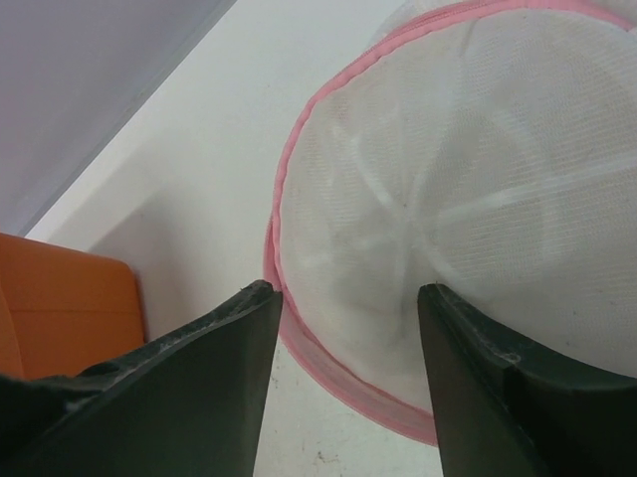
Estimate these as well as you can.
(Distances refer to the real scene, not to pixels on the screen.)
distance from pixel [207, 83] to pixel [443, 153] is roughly 229mm
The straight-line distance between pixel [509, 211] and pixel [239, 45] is 237mm.
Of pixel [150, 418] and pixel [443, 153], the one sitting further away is pixel [443, 153].
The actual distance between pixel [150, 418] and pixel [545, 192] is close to 113mm.
